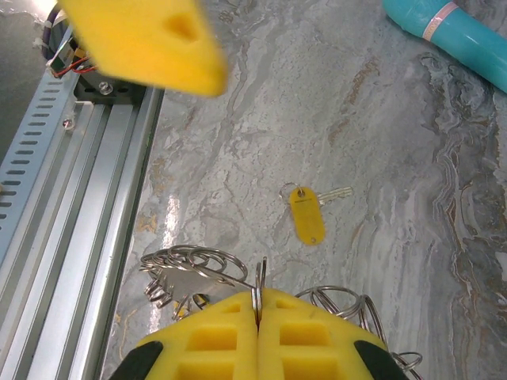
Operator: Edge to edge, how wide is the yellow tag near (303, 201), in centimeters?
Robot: 2.2
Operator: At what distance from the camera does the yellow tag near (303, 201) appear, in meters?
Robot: 0.255
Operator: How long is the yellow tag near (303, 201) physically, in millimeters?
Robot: 49
